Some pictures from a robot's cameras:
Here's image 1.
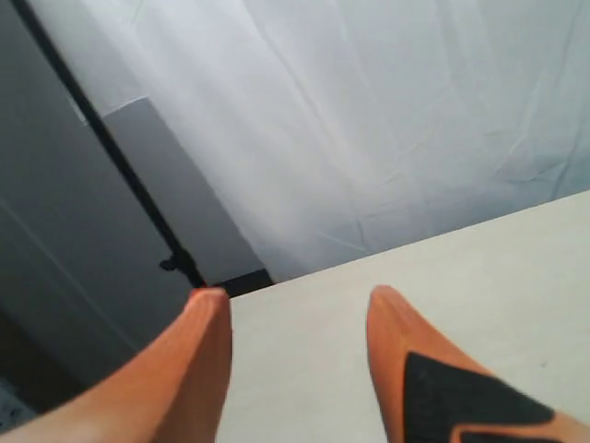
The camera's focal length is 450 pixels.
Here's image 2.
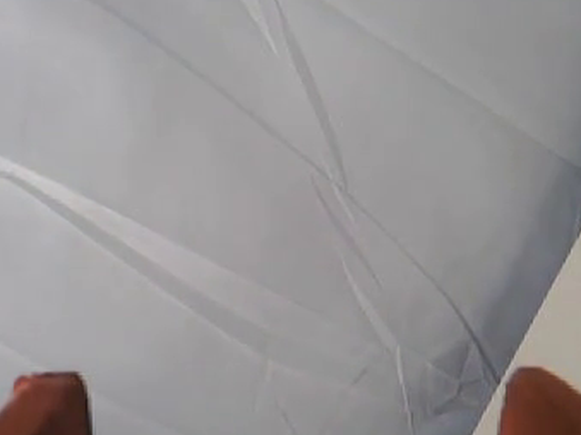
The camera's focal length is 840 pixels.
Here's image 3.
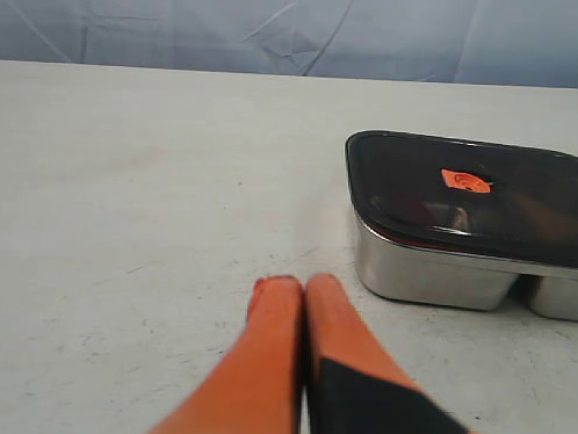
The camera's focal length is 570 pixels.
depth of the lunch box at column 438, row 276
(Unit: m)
0.396 m.
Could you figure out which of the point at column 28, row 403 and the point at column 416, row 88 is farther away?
The point at column 416, row 88.
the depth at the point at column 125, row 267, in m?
0.424 m.
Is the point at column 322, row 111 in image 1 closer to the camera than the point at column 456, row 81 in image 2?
Yes.
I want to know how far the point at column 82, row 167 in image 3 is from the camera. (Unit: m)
0.514 m.
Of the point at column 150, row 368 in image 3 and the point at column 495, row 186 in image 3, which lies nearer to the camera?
The point at column 150, row 368 in image 3.
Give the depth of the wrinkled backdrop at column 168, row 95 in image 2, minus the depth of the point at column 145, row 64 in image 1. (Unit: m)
0.098 m.
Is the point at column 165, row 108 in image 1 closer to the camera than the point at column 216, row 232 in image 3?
No.
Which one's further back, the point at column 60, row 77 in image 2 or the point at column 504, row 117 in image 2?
The point at column 504, row 117 in image 2.
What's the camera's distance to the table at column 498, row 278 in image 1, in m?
0.552 m.
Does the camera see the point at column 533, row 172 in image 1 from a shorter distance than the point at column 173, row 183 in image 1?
Yes.
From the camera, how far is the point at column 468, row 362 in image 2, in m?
0.824 m.
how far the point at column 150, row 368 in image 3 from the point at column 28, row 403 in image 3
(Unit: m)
0.067 m.
